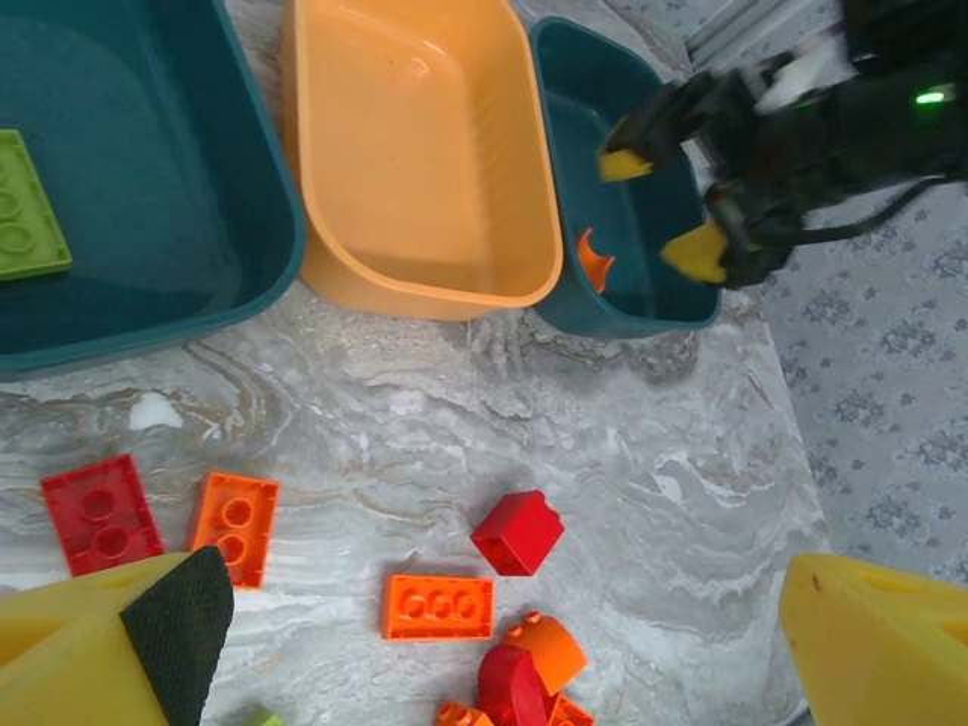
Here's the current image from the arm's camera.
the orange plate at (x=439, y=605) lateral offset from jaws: 31 mm to the left
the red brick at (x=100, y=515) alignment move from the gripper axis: 159 mm to the left, 84 mm down
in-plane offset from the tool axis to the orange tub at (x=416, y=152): 57 mm to the left, 28 mm up
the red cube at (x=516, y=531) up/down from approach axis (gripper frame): 158 mm down
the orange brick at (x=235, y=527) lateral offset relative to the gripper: 116 mm to the left
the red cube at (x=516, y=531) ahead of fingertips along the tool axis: 193 mm
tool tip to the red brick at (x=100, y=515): 213 mm
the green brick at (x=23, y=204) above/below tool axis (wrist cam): 24 mm up
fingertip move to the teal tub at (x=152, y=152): 179 mm to the left, 40 mm up, 248 mm forward
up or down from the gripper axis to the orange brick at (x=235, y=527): down
